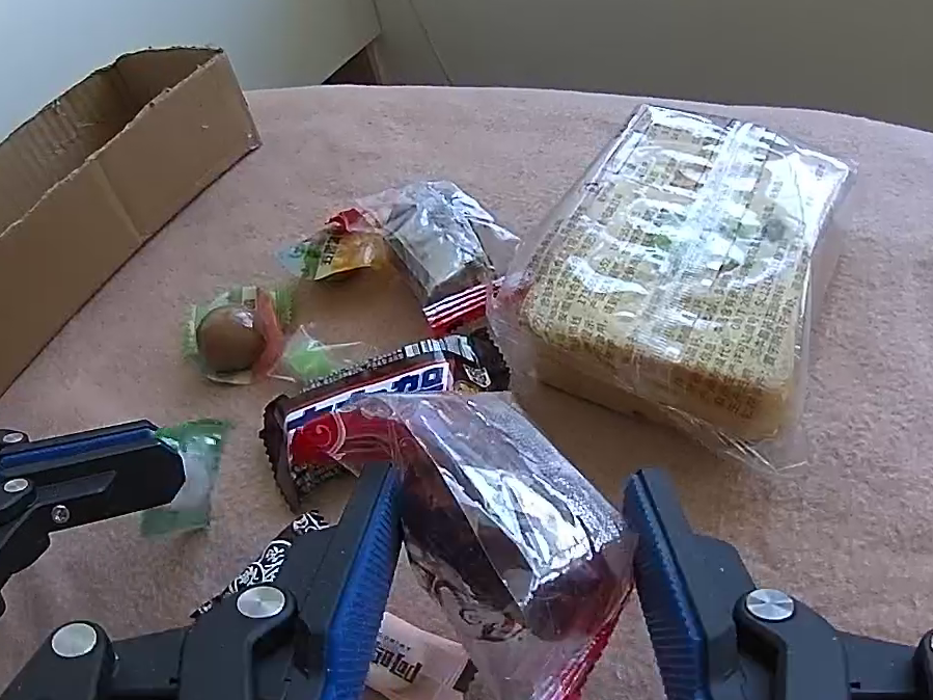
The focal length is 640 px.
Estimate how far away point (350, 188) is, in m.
0.29
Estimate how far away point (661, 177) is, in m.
0.19
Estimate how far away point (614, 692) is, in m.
0.13
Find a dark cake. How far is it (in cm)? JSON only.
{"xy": [504, 527], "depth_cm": 9.5}
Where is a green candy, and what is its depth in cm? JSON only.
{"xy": [198, 479], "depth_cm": 16.2}
